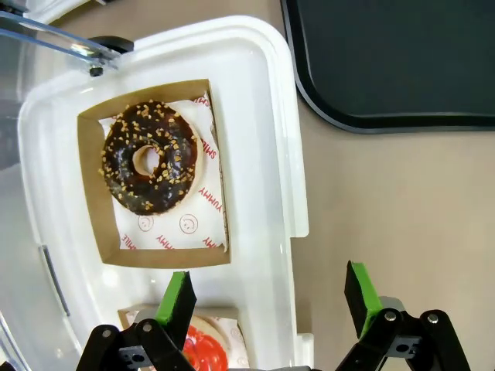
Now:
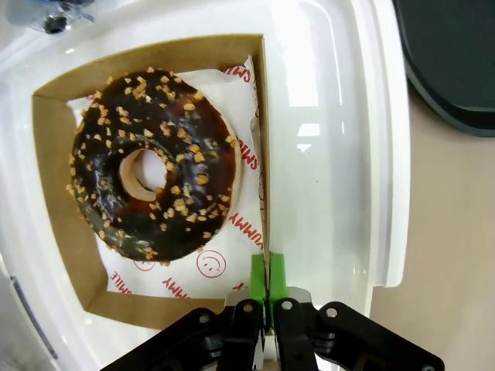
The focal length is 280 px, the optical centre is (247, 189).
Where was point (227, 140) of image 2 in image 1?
[192, 137]
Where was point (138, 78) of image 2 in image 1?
[144, 105]
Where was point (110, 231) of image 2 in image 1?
[125, 193]
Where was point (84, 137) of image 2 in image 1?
[112, 139]
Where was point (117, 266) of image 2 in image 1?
[127, 230]
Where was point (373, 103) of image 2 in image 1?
[279, 113]
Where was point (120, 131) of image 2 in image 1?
[134, 135]
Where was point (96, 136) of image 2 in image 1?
[120, 138]
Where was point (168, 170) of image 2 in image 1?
[160, 155]
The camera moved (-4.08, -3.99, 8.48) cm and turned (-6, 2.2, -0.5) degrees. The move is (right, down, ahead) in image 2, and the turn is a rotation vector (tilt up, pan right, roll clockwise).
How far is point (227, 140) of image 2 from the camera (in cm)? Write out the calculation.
Match in image 1: (192, 137)
Lens distortion: small
With the camera's turn undone = (192, 137) rotated by (6, -2.2, 0.5) degrees = (180, 105)
Disparity in x = 180 - 227 = -47 px
Pixels from centre = 180 - 247 = -67 px
Depth = (focal length × move right - pixels from centre × move ahead) / disparity = (280 × (-4.08) - (-67) × 8.48) / (-47) = (-1142.4 - (-568.16)) / (-47) = -574.24 / (-47) = 12.2 cm
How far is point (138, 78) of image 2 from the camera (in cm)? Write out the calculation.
Match in image 1: (144, 105)
Lens distortion: too large to triangulate
Depth ≈ 11.3 cm
